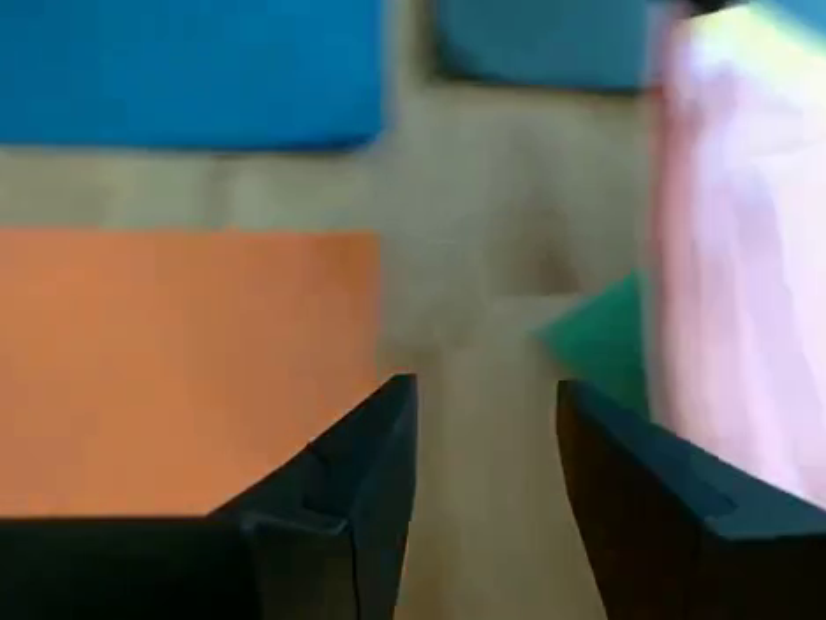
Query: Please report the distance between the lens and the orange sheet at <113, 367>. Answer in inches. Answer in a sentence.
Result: That's 7.1 inches.
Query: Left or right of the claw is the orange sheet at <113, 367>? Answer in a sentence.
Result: Pretty sure it's left.
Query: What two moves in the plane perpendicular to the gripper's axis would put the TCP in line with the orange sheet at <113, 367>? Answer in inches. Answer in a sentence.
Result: Move 4.5 inches left and 1.0 inches down.
